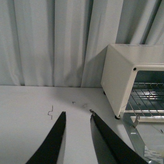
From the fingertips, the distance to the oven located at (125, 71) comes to 30.5 cm.
